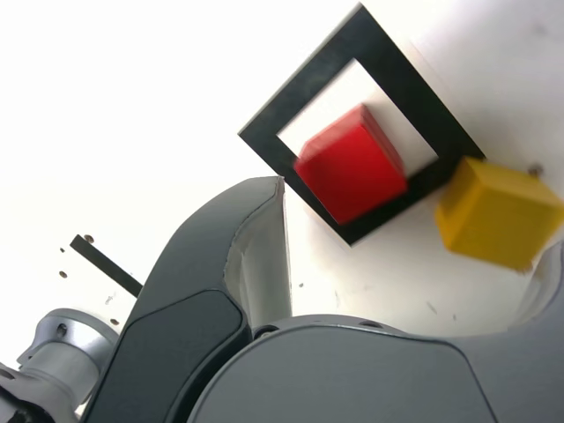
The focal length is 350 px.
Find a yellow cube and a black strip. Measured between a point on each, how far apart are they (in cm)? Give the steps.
Yellow cube: pixel (498, 215), depth ~ 16.2 cm
Black strip: pixel (361, 40), depth ~ 17.4 cm
Offset across the image ~ 10.9 cm
Depth offset = 17.4 - 16.2 = 1.2 cm
Distance = sqrt(offset across the image**2 + depth offset**2) = sqrt(10.9**2 + 1.2**2) = 11.0 cm
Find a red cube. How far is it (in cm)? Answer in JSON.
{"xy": [349, 165], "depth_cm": 16.6}
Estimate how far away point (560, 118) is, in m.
0.172
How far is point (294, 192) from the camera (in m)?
0.225
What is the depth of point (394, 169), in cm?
16.2
